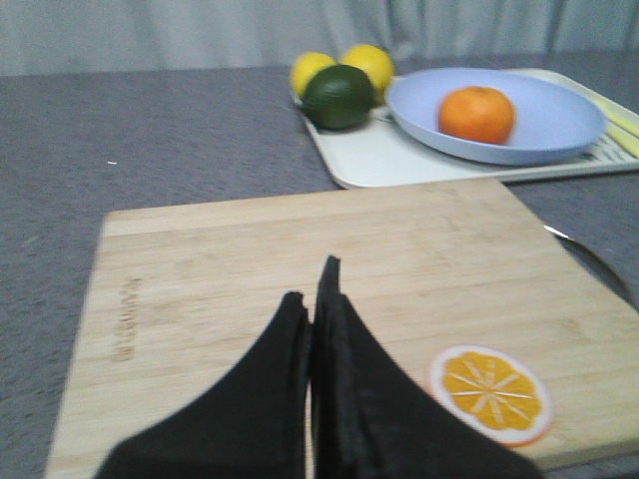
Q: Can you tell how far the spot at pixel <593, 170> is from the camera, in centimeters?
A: 46.4 centimeters.
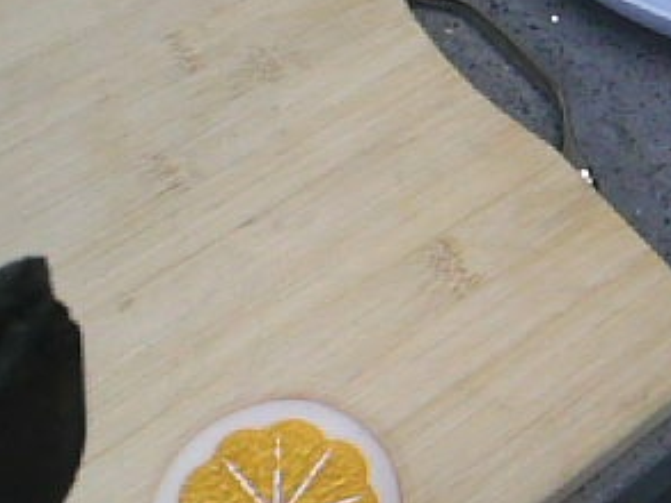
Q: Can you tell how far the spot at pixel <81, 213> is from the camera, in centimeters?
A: 33.1 centimeters.
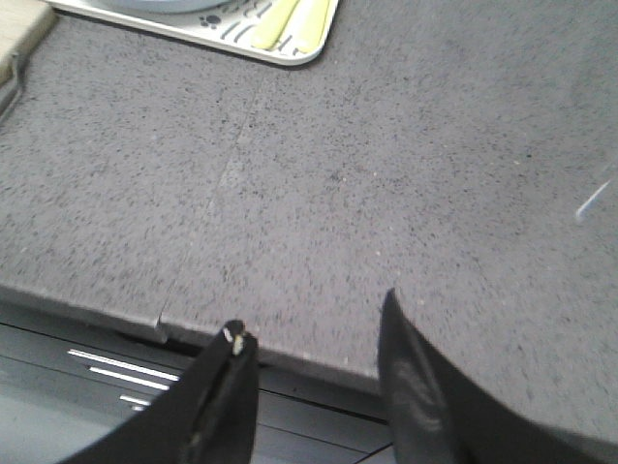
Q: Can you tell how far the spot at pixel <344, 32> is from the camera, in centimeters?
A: 45.7 centimeters.
